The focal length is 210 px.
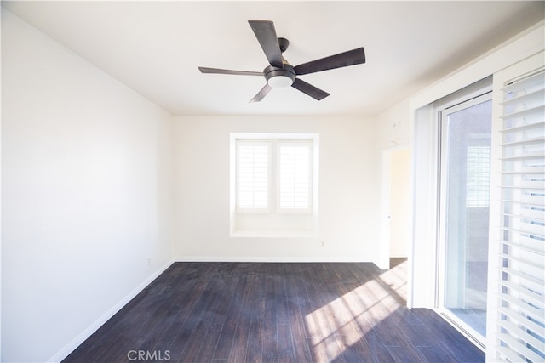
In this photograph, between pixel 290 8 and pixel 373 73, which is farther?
pixel 373 73

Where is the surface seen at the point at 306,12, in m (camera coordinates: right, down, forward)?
(0.22, -1.09, 1.35)

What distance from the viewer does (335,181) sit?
3.77 metres

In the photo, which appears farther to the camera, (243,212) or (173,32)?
(243,212)

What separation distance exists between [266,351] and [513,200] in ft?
7.31

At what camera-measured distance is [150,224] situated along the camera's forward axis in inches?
119

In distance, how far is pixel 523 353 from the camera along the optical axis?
132cm

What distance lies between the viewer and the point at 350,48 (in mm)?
1743

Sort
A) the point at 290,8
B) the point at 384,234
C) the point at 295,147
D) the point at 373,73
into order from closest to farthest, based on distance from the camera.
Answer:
the point at 290,8
the point at 373,73
the point at 384,234
the point at 295,147

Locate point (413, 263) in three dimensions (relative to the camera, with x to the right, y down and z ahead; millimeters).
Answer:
(1611, 934, 2410)

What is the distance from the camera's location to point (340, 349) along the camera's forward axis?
1875mm

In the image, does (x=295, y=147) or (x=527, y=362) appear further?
(x=295, y=147)

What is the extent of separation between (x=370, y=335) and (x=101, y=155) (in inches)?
127

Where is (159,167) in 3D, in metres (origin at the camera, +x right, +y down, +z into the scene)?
(-1.77, -0.21, 3.31)

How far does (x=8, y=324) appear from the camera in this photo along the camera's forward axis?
138cm

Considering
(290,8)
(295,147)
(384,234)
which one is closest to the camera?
(290,8)

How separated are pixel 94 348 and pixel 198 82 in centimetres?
275

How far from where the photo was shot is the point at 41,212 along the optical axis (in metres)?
1.58

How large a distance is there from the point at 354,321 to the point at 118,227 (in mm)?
2799

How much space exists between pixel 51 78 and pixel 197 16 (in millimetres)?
1298

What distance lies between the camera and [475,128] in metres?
2.00

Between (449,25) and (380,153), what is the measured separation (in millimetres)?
2217

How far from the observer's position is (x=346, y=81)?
2.31 m
